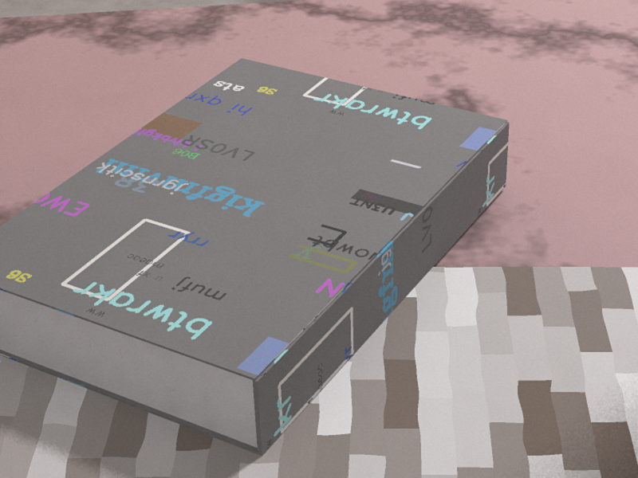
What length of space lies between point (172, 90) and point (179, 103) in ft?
0.325

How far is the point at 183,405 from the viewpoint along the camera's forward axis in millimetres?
502

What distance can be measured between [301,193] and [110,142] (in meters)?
0.162

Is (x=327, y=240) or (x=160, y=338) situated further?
(x=327, y=240)

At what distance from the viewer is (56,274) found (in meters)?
0.529

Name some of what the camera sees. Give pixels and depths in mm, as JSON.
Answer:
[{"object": "book", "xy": [242, 245], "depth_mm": 542}]

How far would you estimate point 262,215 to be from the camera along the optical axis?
0.561 metres

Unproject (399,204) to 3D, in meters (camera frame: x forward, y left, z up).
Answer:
(0.566, -0.034, 0.015)

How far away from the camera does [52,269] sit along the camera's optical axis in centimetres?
53.2

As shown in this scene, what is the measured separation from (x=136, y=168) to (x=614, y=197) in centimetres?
22.5

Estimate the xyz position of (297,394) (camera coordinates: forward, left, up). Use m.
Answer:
(0.502, 0.008, -0.058)

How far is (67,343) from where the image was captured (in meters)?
0.520

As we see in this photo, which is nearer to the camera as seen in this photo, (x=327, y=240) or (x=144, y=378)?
(x=144, y=378)

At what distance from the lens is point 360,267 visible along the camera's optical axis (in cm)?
52.7

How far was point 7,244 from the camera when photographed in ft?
1.799

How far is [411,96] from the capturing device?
2.404ft

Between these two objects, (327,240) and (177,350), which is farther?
(327,240)

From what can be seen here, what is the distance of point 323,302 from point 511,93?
0.268m
